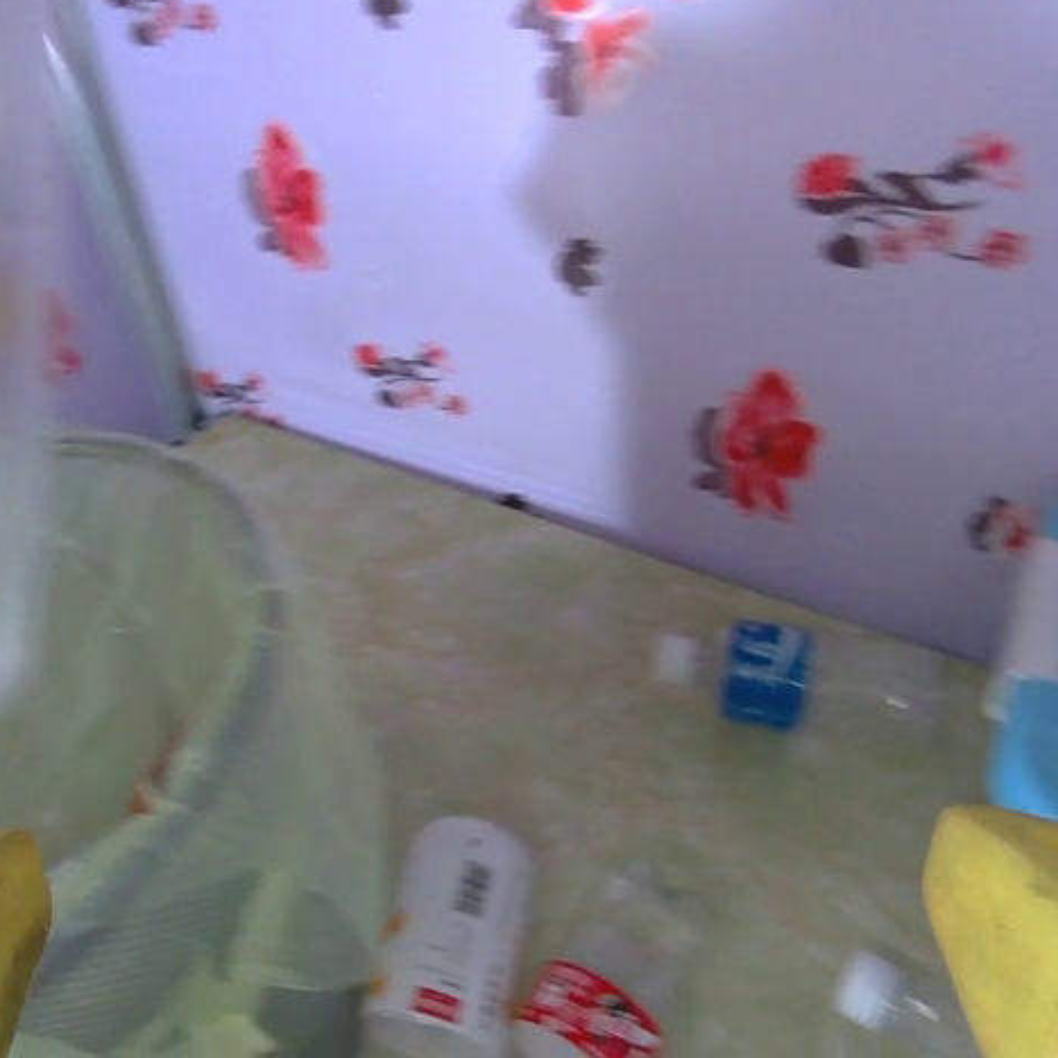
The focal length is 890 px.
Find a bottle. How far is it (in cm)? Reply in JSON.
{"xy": [608, 1000], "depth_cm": 38.7}
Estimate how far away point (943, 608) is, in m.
0.596
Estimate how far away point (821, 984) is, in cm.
43.8
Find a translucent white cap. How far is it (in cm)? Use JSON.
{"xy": [864, 995], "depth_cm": 40.5}
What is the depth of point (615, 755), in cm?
55.6
